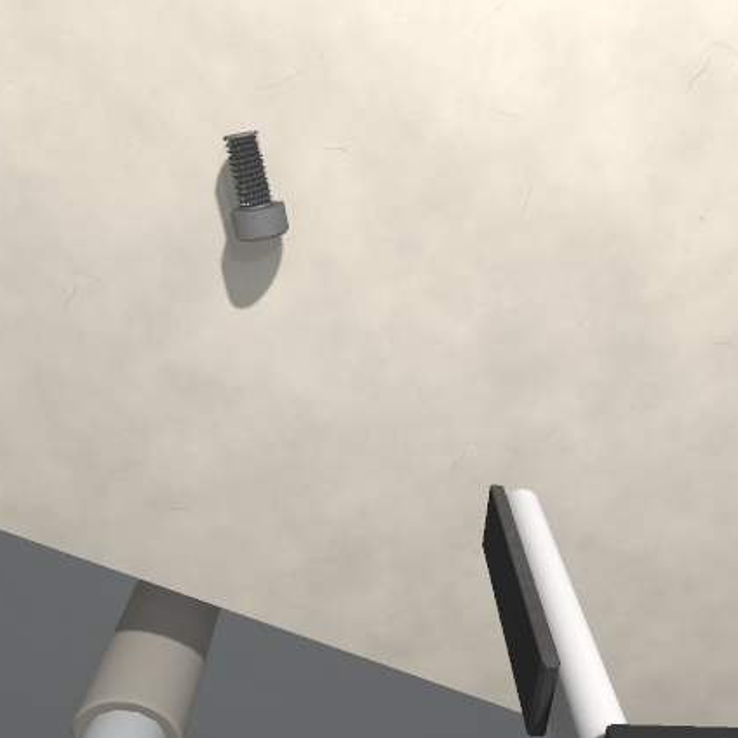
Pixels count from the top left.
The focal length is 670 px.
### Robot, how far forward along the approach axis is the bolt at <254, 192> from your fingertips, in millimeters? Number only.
294

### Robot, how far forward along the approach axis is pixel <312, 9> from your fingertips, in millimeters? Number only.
316

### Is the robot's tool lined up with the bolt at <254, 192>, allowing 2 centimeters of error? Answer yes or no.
No

